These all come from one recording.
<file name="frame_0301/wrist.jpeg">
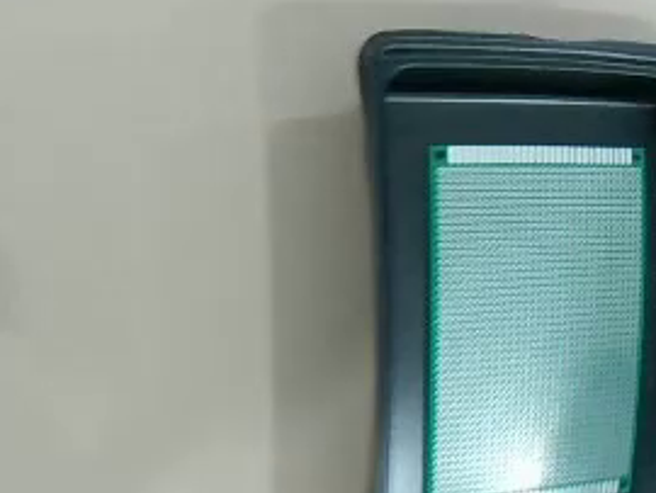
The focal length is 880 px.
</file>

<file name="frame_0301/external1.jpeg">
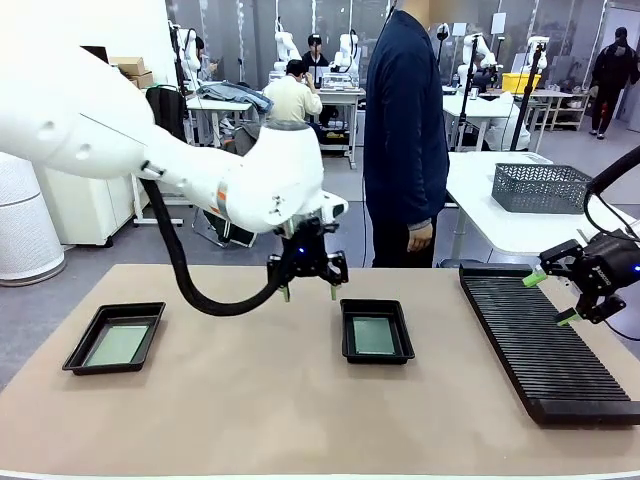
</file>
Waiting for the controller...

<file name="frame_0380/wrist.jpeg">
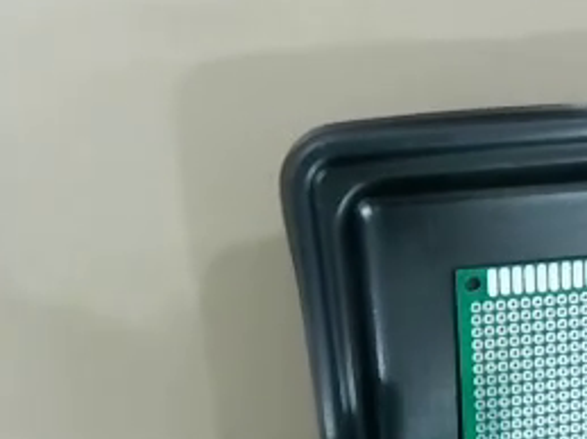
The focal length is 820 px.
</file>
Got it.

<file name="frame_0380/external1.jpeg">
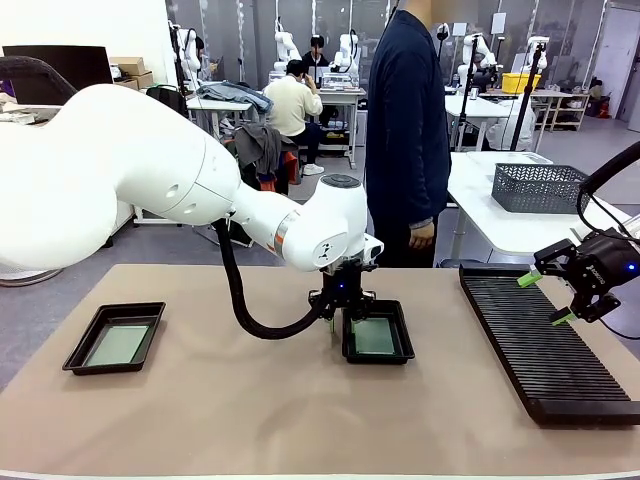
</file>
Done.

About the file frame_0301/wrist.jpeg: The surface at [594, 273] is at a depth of 28.6cm.
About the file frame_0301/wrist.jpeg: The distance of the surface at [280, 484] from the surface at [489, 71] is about 13.8cm.
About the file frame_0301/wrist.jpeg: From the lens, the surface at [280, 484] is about 26.2cm away.
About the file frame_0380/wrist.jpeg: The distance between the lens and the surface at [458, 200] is 15.1cm.
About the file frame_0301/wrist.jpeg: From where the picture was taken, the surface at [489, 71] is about 24.7cm away.
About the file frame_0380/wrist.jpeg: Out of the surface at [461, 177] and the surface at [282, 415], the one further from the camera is the surface at [282, 415].
